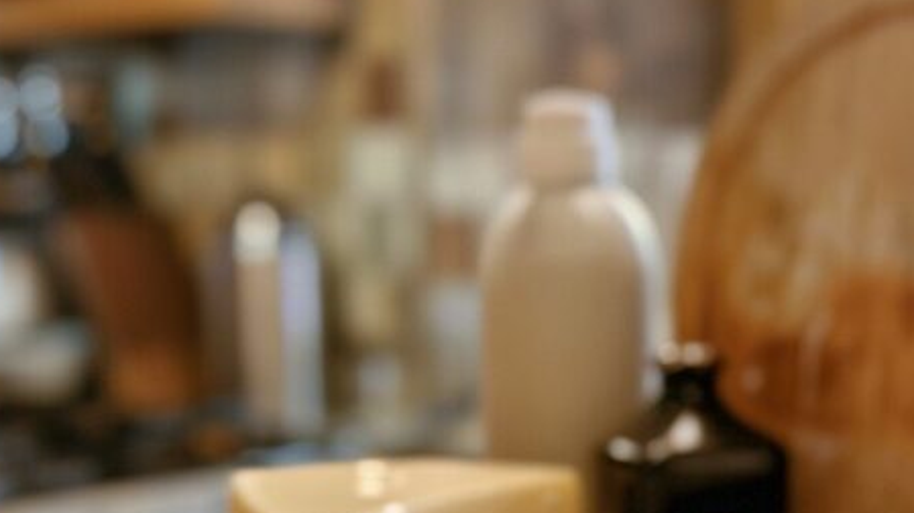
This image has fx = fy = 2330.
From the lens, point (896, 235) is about 88.6 cm away.
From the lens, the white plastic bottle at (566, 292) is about 86.3 cm away.
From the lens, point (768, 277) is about 93.2 cm away.
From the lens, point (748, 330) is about 93.7 cm away.
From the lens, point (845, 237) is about 90.4 cm away.
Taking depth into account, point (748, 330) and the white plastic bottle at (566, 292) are 10.2 cm apart.
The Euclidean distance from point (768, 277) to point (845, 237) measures 4.2 cm.
